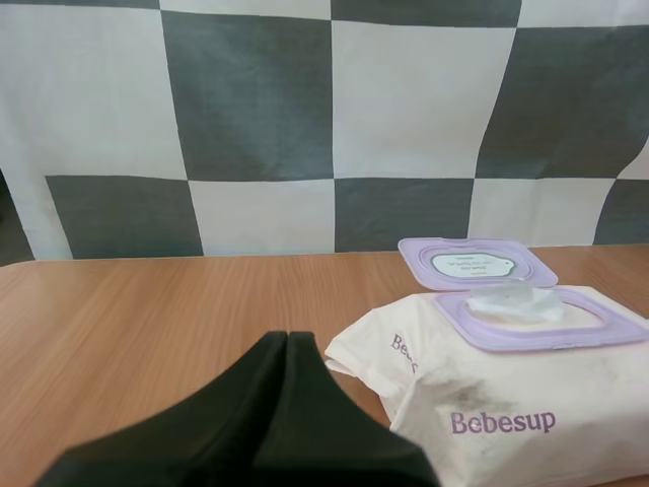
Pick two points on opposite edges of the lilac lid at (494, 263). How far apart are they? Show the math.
Physical size: about 10.1 cm
Edge pixels: (408, 263), (544, 263)
Size in pixels = 544 - 408 = 136 px
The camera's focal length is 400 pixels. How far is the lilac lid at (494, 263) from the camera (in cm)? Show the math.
Depth = focal length * physical size / size in pixels = 400 * 10.1 / 136 = 29.7 cm
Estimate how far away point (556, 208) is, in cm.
44.9
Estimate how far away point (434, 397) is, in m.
0.195
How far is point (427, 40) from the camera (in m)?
0.341
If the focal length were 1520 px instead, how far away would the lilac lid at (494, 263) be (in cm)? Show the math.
Depth = focal length * physical size / size in pixels = 1520 * 10.1 / 136 = 112.9 cm
